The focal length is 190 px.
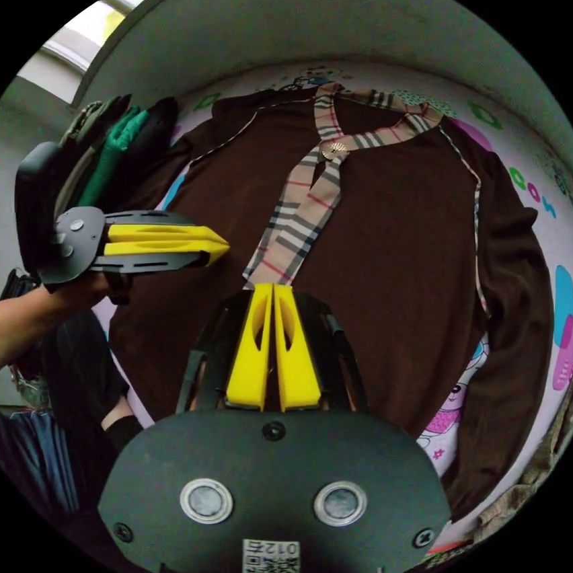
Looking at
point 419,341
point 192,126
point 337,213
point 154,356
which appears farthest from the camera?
point 192,126

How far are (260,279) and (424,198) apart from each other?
0.671ft

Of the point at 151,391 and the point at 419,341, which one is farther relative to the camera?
the point at 151,391

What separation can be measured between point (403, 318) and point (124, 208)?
56.8cm

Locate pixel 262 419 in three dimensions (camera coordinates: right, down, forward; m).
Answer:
(-0.006, 0.038, 0.046)

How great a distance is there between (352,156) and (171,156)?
370mm

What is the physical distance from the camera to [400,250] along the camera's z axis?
6.54 inches

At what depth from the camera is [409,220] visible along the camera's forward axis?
0.167 m

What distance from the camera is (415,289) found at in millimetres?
157

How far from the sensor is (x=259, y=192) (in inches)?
8.65

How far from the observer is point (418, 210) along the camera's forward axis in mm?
165

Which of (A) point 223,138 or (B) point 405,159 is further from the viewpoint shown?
(A) point 223,138

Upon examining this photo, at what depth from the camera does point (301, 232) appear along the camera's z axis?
0.194m

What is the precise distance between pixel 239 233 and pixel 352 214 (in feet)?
0.432

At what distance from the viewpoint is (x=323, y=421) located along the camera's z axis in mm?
47

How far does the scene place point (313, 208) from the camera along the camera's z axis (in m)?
0.194

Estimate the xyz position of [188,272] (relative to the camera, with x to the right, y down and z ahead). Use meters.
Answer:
(-0.131, -0.018, 0.232)

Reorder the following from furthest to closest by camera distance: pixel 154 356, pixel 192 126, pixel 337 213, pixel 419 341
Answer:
pixel 192 126
pixel 154 356
pixel 337 213
pixel 419 341

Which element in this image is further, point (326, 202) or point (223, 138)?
point (223, 138)

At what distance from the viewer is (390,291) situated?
164mm

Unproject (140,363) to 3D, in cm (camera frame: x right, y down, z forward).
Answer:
(-24.2, 13.1, 24.0)

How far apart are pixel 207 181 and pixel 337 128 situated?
0.692 ft

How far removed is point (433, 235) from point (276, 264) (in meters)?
0.170
